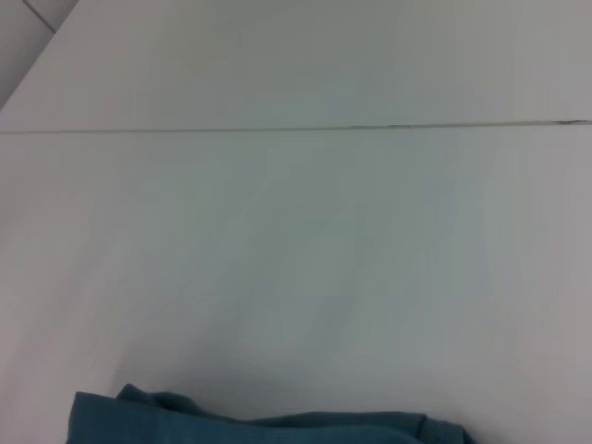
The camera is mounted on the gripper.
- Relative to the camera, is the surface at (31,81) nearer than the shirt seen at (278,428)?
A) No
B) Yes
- A
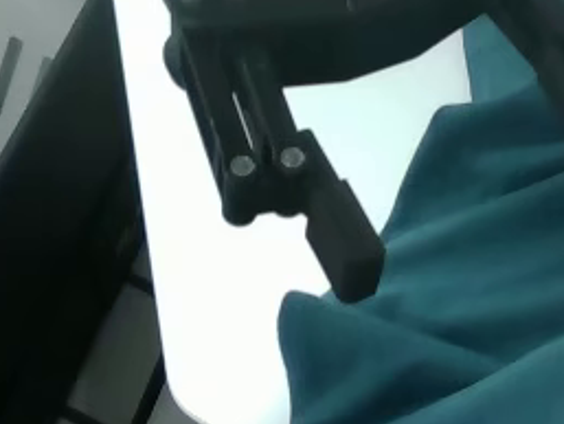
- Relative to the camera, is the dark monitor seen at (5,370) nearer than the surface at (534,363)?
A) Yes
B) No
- B
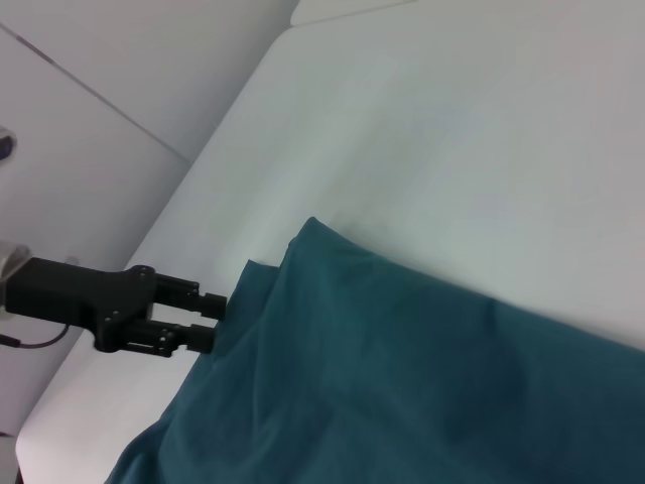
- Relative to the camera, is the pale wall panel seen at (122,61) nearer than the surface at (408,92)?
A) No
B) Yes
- A
